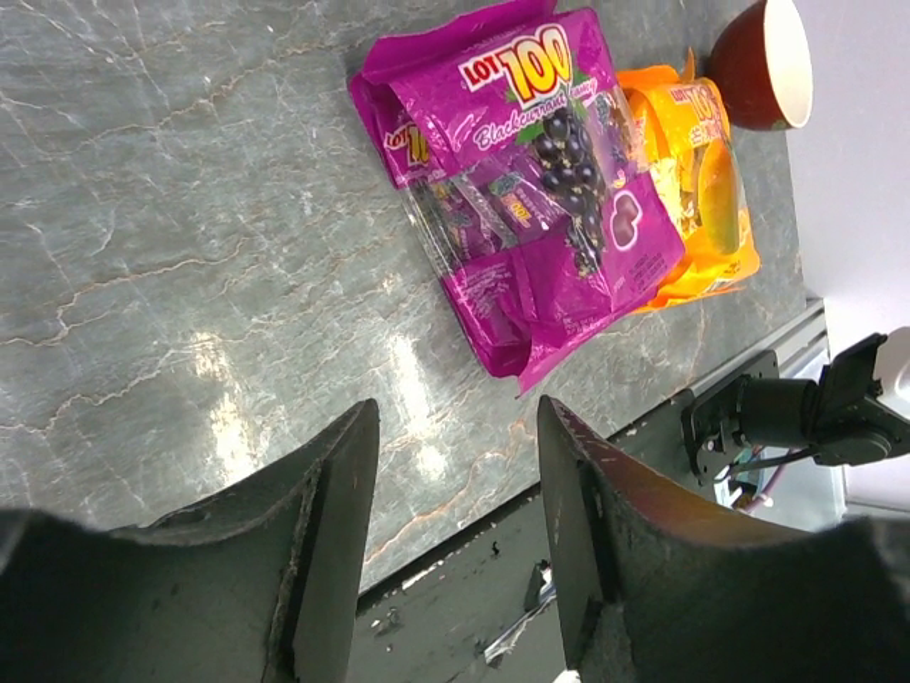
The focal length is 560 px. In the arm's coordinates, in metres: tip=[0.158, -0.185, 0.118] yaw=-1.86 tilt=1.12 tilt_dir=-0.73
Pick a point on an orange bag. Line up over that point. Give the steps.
Orange bag: at (677, 110)
Where the gripper would land: (282, 404)
Offset right in the picture ≈ 0.219 m
Offset up in the picture ≈ 0.176 m
Picture right, in the arm's axes = (cos(yaw), sin(yaw)) = (cos(-1.86), sin(-1.86)) = (-0.285, -0.958)
Picture up, in the arm's axes = (-sin(yaw), cos(yaw)) = (0.958, -0.285)
Move = offset right × picture right + offset up × picture up = 0.219 × (-0.285, -0.958) + 0.176 × (0.958, -0.285) = (0.106, -0.260) m
New position = tip + move = (0.158, -0.185) + (0.106, -0.260) = (0.264, -0.445) m
Length of the move = √(0.106² + (-0.260)²) = 0.281 m
Already lined up (within 0.02 m)? 0.281 ≥ 0.02, so no
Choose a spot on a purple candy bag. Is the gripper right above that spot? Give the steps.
Purple candy bag: at (494, 113)
Where the gripper would land: (282, 404)
Offset right in the picture ≈ 0.071 m
Offset up in the picture ≈ 0.127 m
Picture right, in the arm's axes = (cos(yaw), sin(yaw)) = (cos(-1.86), sin(-1.86)) = (-0.285, -0.958)
Picture up, in the arm's axes = (-sin(yaw), cos(yaw)) = (0.958, -0.285)
Move = offset right × picture right + offset up × picture up = 0.071 × (-0.285, -0.958) + 0.127 × (0.958, -0.285) = (0.101, -0.104) m
New position = tip + move = (0.158, -0.185) + (0.101, -0.104) = (0.259, -0.289) m
Length of the move = √(0.101² + (-0.104)²) = 0.145 m
Lined up (within 0.02 m)? 0.145 ≥ 0.02, so no
